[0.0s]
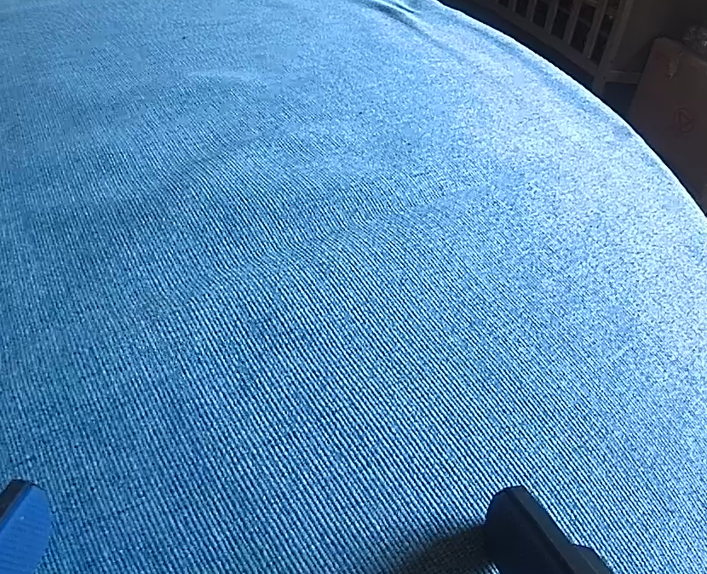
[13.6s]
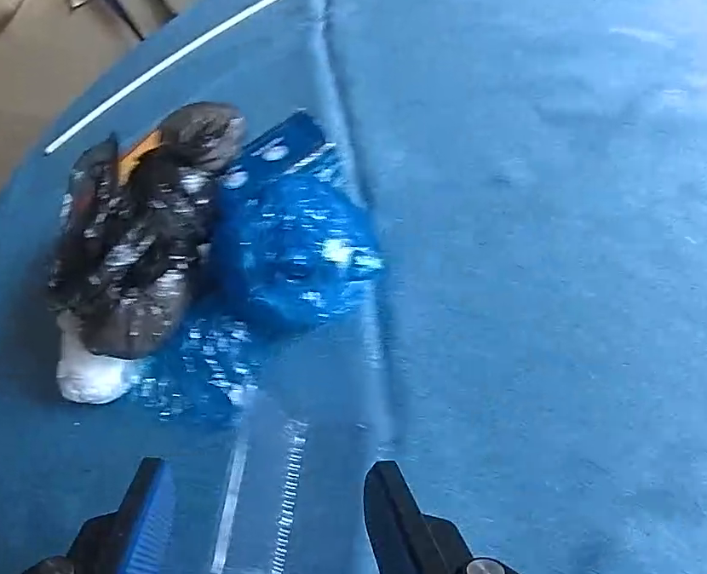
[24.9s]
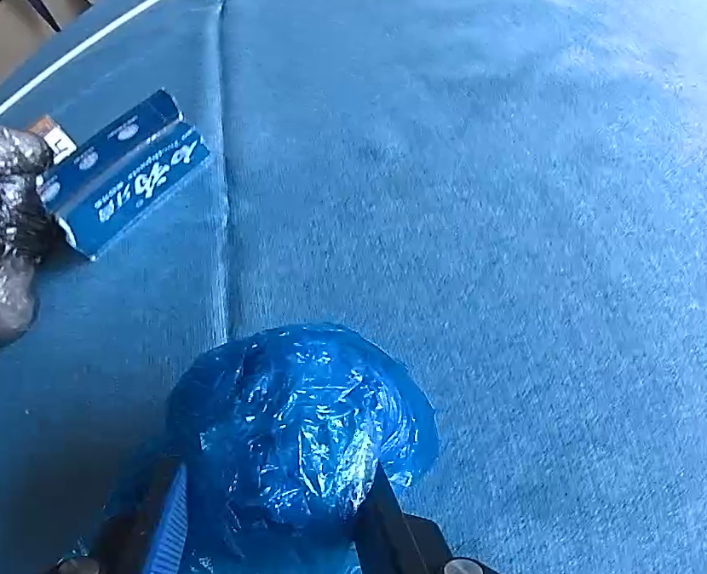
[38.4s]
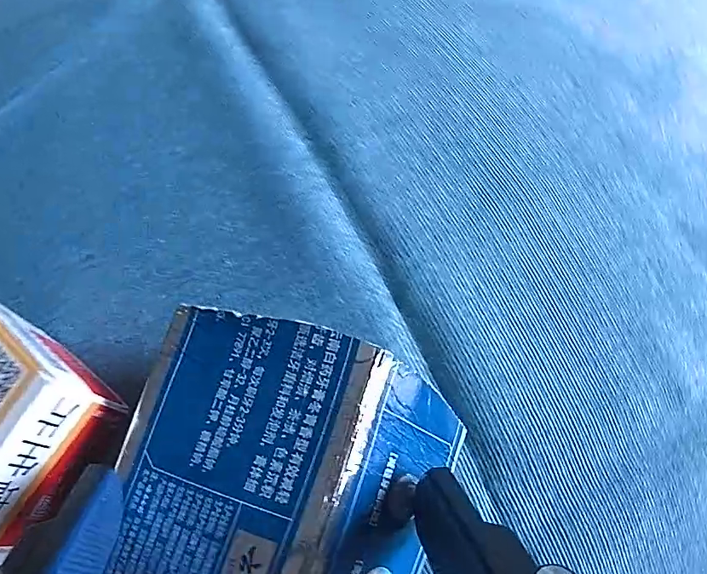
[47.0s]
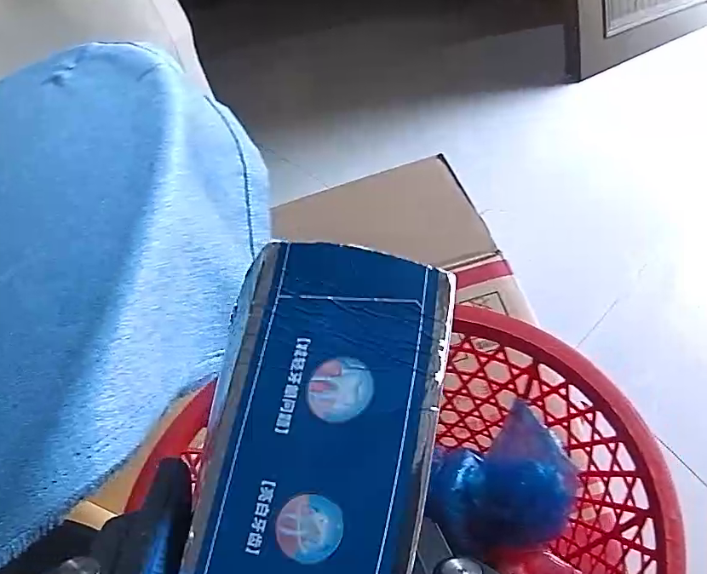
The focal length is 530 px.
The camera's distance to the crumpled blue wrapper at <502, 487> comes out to 23.3 cm.
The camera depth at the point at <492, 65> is 134.6 cm.
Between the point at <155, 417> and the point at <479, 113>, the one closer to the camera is the point at <155, 417>.
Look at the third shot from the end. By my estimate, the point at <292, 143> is 26.9 cm from the camera.
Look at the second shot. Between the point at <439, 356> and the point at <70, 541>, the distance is 20.4 cm.
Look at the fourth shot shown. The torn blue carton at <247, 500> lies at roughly 10.4 cm from the camera.
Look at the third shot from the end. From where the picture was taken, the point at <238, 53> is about 34.8 cm away.
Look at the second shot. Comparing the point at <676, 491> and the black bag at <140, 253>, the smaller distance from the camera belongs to the point at <676, 491>.
